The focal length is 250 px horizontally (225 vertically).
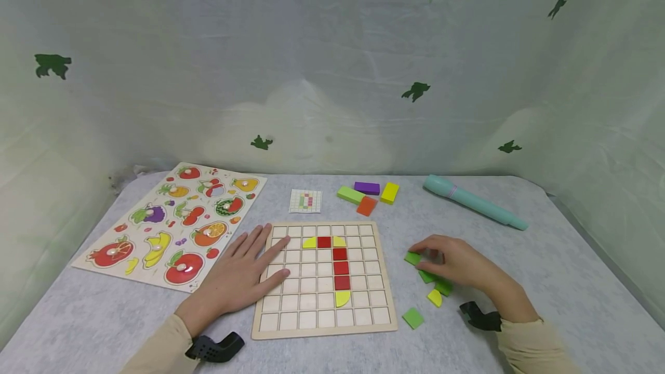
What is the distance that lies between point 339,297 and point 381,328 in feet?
0.264

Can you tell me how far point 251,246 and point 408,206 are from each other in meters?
0.351

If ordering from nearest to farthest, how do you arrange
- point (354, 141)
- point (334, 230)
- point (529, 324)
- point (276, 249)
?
point (529, 324) < point (276, 249) < point (334, 230) < point (354, 141)

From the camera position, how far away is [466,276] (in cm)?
37.3

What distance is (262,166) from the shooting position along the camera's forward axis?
622 mm

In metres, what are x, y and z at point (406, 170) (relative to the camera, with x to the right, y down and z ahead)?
(0.171, -0.048, 0.669)

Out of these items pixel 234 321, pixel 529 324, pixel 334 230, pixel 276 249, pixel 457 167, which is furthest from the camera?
pixel 457 167

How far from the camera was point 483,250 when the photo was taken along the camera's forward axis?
0.506 meters

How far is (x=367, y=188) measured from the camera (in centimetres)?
59.5

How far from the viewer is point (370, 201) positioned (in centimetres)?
56.5

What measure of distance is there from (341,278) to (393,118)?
36.7 centimetres

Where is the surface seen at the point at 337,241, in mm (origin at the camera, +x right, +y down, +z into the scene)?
(-10, 119, 487)

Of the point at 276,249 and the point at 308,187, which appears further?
the point at 308,187

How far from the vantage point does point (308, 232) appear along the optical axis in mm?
500

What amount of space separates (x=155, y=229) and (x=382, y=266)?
0.441 metres

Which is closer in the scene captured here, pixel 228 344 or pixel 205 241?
pixel 228 344

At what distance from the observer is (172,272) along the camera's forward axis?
1.386ft

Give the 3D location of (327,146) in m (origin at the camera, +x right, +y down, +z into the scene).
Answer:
(-0.036, -0.107, 0.590)

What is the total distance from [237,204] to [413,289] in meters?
0.397

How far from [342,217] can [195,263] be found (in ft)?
0.942

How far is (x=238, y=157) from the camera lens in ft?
1.954

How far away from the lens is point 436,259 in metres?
0.475
